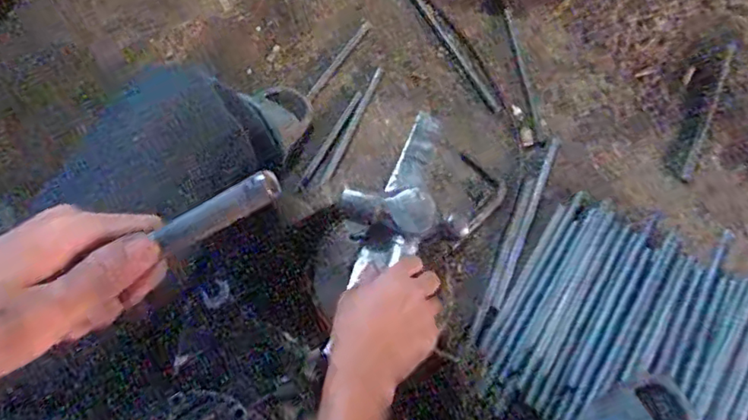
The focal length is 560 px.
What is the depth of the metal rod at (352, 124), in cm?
104.2
